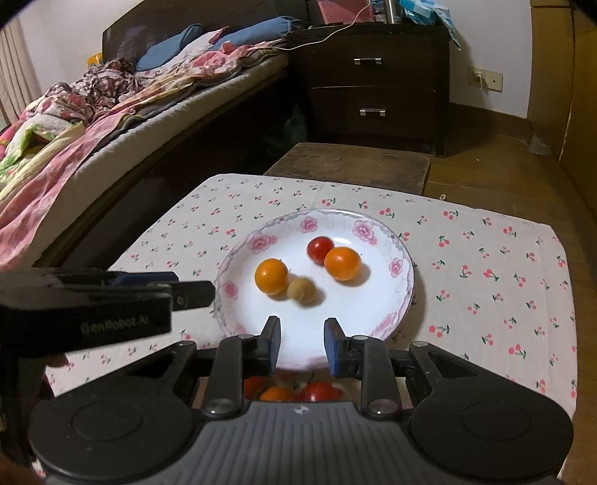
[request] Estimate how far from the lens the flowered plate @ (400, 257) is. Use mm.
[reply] roughly 250 mm
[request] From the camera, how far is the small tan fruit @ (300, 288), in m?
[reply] roughly 0.255 m
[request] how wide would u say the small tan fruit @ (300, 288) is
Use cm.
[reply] roughly 2.8 cm
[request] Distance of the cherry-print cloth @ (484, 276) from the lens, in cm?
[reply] roughly 24.6 cm
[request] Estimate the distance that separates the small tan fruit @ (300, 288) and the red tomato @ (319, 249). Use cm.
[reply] roughly 5.0 cm
